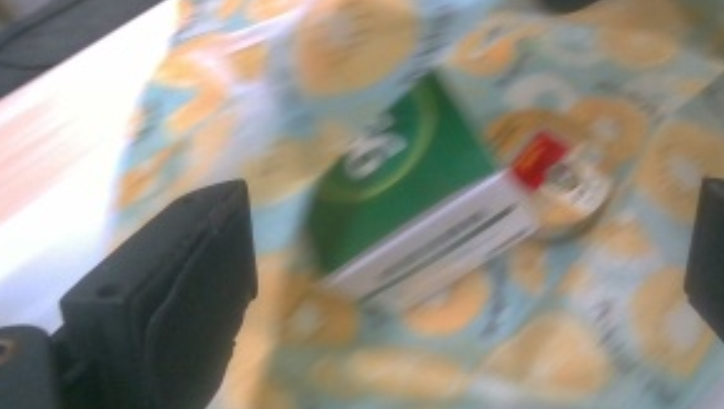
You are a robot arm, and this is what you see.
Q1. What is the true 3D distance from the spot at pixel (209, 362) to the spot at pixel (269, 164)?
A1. ~9.8 centimeters

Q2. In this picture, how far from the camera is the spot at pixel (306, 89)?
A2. Close to 16.1 centimeters.

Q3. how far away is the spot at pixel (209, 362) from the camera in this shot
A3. Around 8.3 centimeters.

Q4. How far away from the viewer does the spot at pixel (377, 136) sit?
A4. About 19.8 centimeters.

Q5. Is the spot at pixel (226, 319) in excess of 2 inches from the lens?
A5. Yep.

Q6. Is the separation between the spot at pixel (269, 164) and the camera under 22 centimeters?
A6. Yep.

